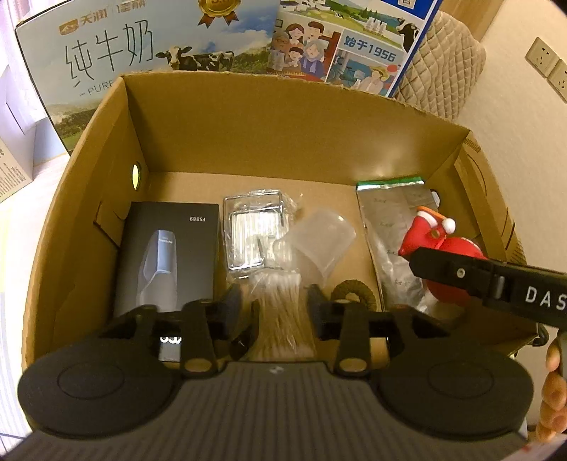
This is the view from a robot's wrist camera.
The point at 471,319 is at a depth of 7 inches.
From the lens, the point at 331,161 is about 10 inches away.
The depth of the point at 350,50 is 12 inches.
